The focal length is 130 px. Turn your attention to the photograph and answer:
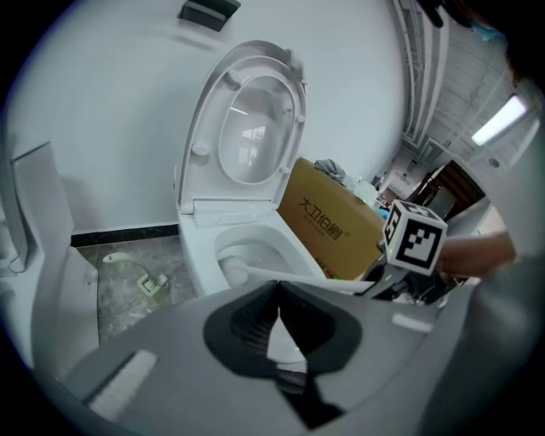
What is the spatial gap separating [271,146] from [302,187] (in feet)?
1.56

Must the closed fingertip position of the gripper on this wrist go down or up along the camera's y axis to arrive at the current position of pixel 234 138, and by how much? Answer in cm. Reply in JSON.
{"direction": "up", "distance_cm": 30.0}

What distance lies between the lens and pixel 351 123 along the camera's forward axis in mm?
911

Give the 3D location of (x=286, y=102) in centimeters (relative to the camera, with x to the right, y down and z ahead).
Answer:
(3.6, -39.1, 34.8)

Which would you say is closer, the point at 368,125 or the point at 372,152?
the point at 368,125

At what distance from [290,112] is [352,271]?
84.7cm

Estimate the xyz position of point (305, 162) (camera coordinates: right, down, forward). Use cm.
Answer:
(20.2, -38.6, 83.4)

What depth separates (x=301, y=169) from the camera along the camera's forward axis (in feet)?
2.84

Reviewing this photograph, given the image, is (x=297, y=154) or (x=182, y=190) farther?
(x=297, y=154)

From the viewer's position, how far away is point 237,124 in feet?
1.08

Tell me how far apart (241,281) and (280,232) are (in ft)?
0.72

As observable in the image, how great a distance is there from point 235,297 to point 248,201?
1.382ft

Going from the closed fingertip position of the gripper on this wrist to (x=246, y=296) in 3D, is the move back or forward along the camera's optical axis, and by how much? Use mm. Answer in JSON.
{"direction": "back", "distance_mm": 35}

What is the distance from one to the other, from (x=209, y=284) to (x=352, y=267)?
2.474 feet

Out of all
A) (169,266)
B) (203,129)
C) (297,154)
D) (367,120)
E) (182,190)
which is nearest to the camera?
(203,129)

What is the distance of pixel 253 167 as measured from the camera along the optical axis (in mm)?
448

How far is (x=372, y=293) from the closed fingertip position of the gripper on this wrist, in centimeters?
17.1

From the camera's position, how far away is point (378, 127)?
122.2 centimetres

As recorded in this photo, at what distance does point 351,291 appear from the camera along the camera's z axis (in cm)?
19.7

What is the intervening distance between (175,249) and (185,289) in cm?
25.5

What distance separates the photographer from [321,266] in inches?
32.02

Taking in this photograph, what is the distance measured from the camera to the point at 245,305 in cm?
6.7

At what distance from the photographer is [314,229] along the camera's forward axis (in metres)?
0.82

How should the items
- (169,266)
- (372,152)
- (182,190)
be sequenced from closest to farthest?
(182,190)
(169,266)
(372,152)

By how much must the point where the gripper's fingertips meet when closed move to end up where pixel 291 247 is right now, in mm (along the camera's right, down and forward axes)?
(49, 53, 347)

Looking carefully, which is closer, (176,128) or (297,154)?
(176,128)

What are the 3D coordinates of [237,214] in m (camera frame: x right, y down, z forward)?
(-0.130, -0.013, 0.418)
